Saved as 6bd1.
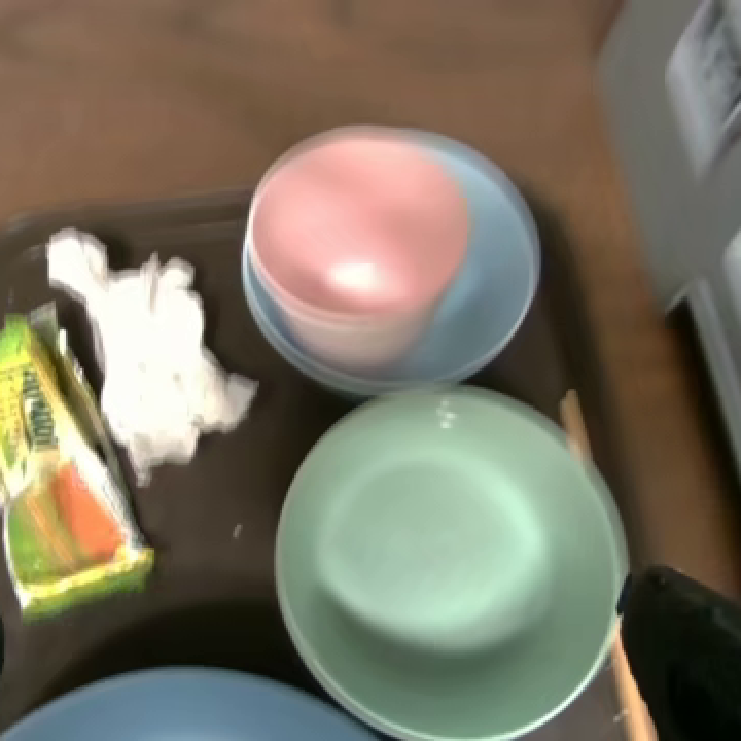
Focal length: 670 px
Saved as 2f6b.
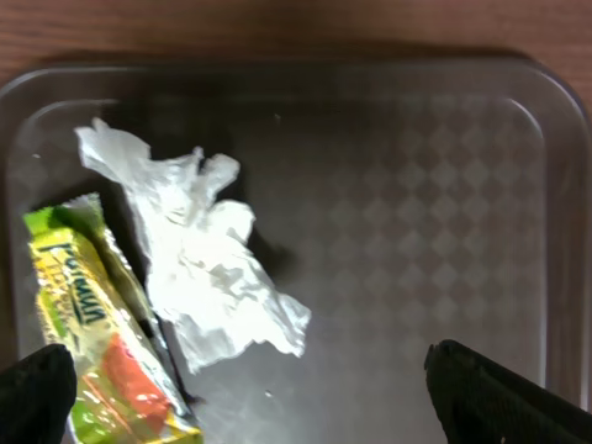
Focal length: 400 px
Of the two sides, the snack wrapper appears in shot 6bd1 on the left.
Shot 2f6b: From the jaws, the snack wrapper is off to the left as seen in the photo.
